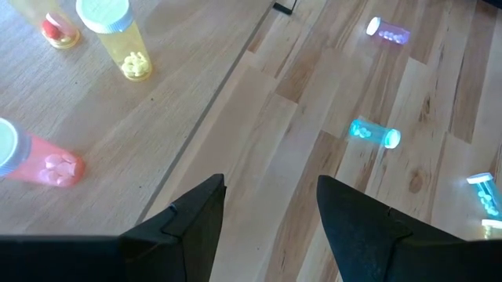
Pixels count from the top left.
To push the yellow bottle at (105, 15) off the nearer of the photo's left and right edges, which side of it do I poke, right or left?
right
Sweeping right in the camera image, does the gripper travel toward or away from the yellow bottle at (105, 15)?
away from
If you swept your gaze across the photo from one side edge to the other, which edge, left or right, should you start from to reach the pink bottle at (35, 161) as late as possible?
right
